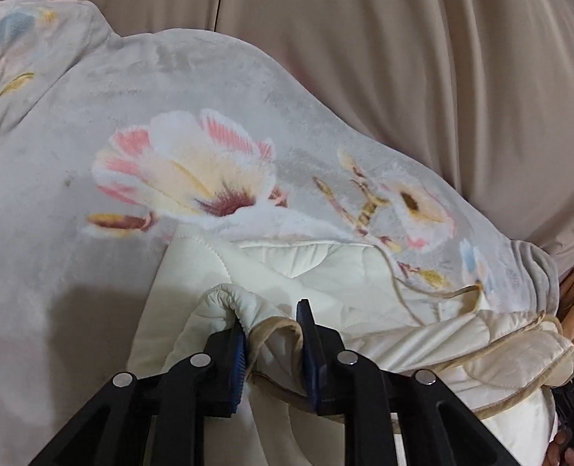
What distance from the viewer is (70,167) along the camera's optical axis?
16.9cm

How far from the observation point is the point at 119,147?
20.3cm

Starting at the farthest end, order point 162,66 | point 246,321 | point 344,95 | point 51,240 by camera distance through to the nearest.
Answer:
point 344,95
point 162,66
point 51,240
point 246,321

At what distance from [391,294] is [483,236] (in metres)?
0.39

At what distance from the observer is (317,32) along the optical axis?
324 mm

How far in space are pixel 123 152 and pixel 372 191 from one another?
0.30 meters

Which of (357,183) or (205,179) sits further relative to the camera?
(357,183)

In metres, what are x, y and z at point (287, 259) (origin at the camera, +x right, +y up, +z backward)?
(0.000, -0.022, -0.216)

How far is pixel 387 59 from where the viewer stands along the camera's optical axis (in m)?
0.33

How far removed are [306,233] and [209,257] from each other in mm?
123

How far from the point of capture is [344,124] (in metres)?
0.43

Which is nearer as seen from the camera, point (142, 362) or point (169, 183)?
point (142, 362)

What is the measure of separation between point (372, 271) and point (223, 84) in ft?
0.96

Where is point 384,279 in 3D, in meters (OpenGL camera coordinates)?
(0.103, -0.048, -0.260)

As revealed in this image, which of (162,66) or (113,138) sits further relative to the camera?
(162,66)

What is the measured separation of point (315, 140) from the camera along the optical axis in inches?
14.37

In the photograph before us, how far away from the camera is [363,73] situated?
0.36 m

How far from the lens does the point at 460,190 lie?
516 millimetres

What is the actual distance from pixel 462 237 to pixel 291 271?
13.68 inches

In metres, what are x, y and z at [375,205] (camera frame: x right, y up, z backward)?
(0.115, 0.036, -0.325)

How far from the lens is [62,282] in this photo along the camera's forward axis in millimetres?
114

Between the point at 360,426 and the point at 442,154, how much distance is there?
54.6cm

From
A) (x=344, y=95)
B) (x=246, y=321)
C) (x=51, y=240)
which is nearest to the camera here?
(x=246, y=321)
